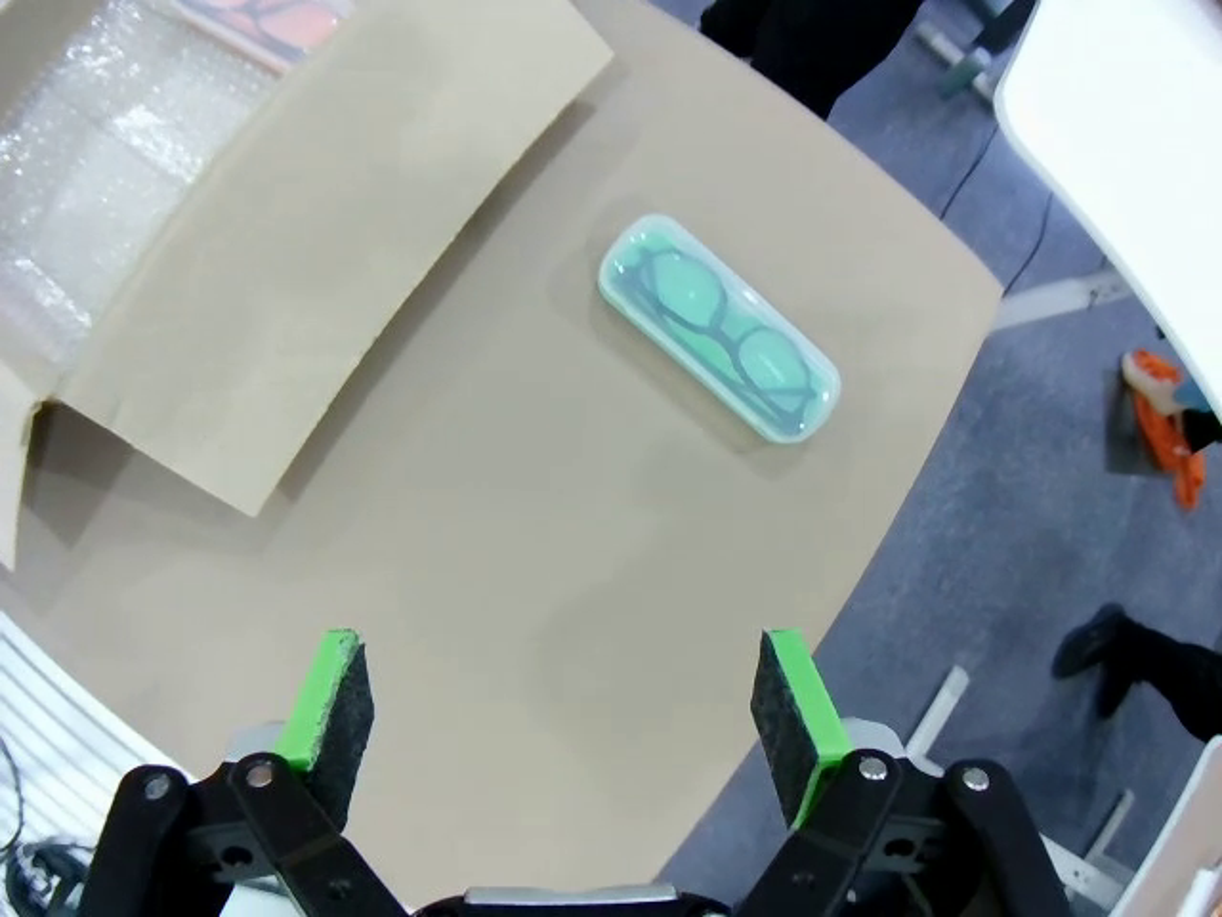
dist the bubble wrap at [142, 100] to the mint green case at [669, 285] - 37.8 cm
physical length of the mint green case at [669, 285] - 15.9 cm
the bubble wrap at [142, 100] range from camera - 33.8 cm
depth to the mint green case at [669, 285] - 38.1 cm
